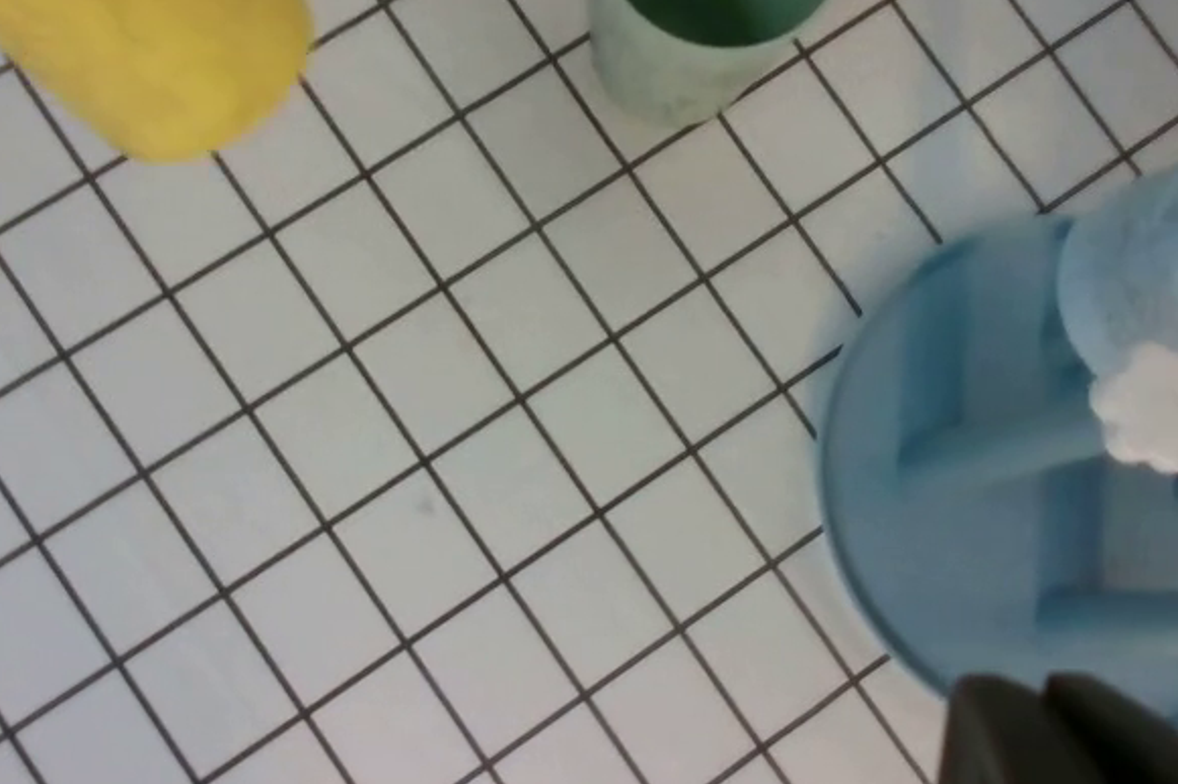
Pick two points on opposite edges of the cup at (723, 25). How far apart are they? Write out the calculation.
Actual size ≈ 6.5 cm
Edges: (593, 25), (801, 25)
Apparent size = 801 - 593 = 208 px
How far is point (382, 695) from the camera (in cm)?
41.2
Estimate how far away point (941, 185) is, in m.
0.46
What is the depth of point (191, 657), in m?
0.41
